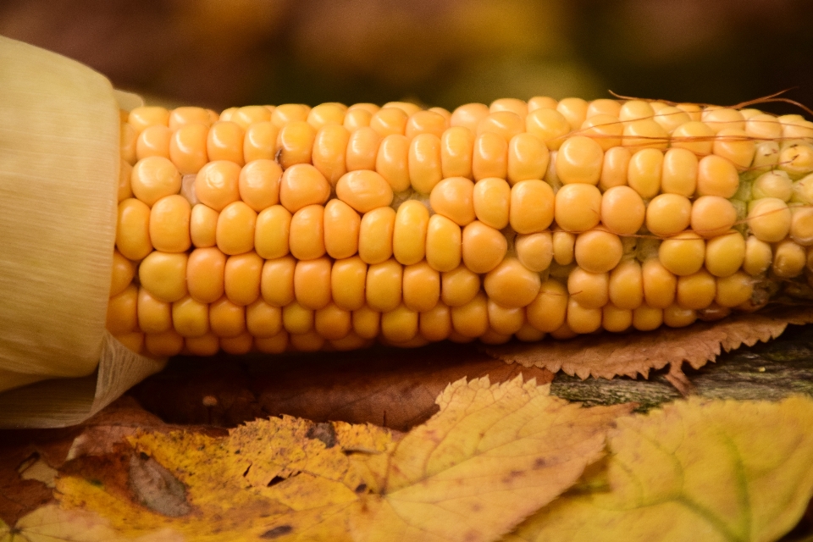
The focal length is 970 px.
To grasp the yellow kernel located at (410, 232), what opening width is needed? Answer: 0.5 centimetres
how big is the yellow kernel located at (410, 232) lengthwise Answer: 1.0 centimetres
What depth would a depth sensor at the camera report for the yellow kernel located at (410, 232)? Answer: 14.9 centimetres
